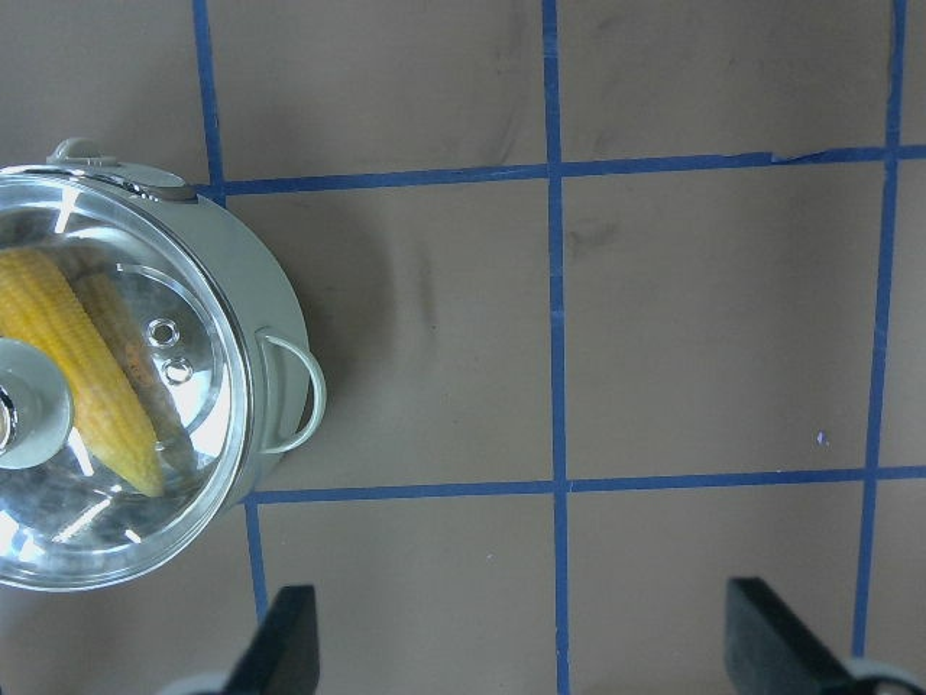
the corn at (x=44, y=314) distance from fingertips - 37.9 centimetres
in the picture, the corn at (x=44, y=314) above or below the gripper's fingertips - Above
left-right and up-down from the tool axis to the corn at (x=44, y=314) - Left: 27.3 centimetres, then up: 5.5 centimetres
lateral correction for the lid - Left
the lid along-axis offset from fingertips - 27.3 centimetres
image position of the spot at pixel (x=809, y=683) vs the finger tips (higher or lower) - Lower
